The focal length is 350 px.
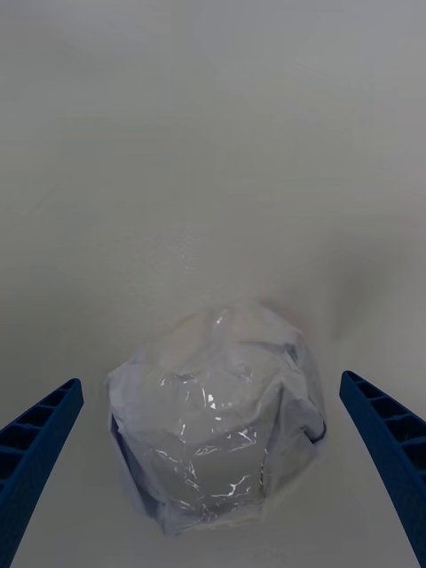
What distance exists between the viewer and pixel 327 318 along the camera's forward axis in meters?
0.159

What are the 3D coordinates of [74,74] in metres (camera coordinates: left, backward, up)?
(0.068, -0.174, 0.108)

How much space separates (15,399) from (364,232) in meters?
0.184

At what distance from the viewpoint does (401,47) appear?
0.163 metres

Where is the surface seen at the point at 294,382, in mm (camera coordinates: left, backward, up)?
(-24, -100, -28)

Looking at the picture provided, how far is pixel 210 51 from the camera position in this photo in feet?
0.556

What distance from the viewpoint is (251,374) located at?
0.100 m

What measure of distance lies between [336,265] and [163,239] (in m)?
0.081

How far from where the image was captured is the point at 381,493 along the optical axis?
153 millimetres

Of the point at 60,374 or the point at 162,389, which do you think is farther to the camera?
the point at 60,374

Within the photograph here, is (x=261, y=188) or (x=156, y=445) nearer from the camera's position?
(x=156, y=445)

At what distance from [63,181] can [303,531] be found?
0.199 metres

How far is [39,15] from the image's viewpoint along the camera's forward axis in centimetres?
17.7

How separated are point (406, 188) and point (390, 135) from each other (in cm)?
2.6

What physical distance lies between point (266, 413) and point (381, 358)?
8.5 cm

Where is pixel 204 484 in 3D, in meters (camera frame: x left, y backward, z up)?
(0.001, -0.101, -0.057)

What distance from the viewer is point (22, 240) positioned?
0.172 metres

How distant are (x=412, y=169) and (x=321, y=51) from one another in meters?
0.071

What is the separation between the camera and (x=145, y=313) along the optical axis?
0.165m

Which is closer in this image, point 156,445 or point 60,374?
point 156,445

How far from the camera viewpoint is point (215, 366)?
10.4cm
